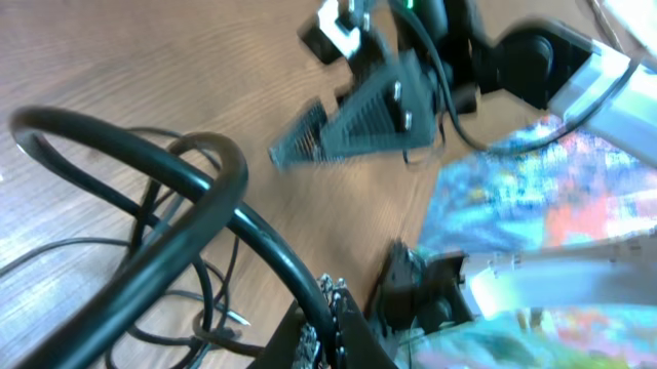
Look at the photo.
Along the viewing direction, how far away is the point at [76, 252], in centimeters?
30.6 cm.

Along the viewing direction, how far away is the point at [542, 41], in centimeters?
25.7 cm.

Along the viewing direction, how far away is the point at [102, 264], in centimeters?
31.6 cm.

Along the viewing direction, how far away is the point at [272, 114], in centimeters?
56.3 cm.

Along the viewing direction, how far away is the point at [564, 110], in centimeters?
27.4 cm.

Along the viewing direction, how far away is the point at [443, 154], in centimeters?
95.6 cm.

